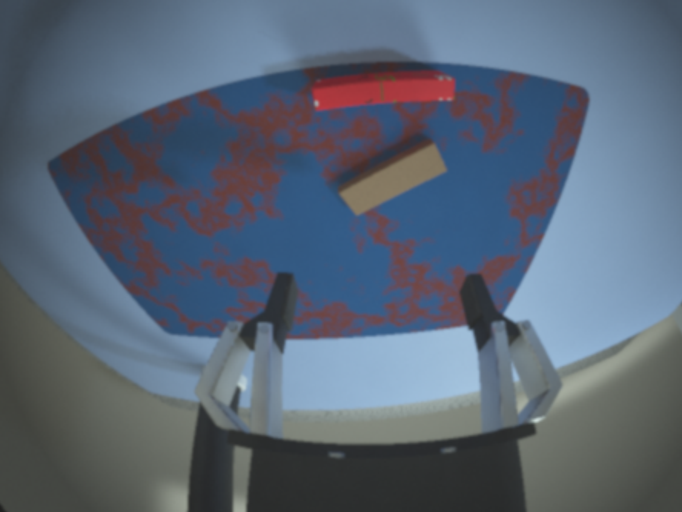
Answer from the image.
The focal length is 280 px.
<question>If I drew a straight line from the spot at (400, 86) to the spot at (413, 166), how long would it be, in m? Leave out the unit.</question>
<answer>0.06</answer>
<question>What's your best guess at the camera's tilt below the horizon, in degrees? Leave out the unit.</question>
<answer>45</answer>
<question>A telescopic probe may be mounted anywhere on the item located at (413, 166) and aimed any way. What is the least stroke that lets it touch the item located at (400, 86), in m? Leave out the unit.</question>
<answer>0.03</answer>
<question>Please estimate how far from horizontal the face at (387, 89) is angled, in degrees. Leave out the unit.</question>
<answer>1</answer>
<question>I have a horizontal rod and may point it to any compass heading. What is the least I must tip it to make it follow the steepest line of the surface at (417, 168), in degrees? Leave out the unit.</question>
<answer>0</answer>
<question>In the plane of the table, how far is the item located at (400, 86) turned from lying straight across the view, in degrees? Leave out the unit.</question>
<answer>9</answer>
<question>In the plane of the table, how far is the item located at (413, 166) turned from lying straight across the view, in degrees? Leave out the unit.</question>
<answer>34</answer>
